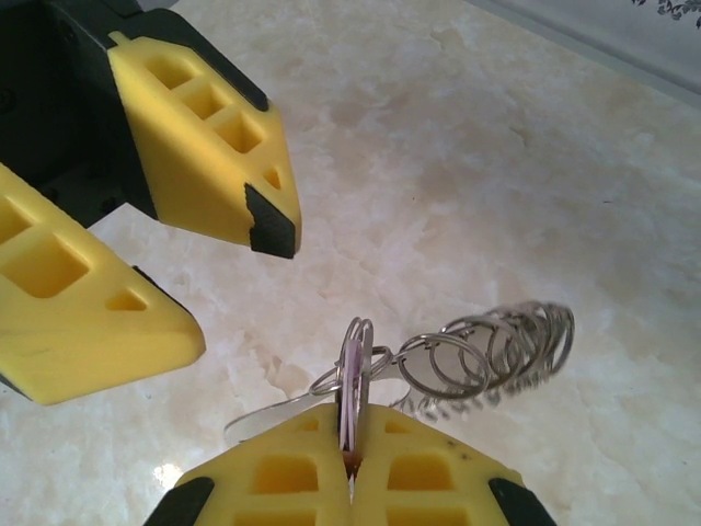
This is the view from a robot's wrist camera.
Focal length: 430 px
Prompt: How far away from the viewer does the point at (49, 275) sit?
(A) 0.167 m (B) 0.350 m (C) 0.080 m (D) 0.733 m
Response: (C) 0.080 m

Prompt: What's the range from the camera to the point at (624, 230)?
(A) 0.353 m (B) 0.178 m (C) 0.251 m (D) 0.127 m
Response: (A) 0.353 m

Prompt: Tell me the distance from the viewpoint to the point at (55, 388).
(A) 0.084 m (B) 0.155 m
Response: (A) 0.084 m

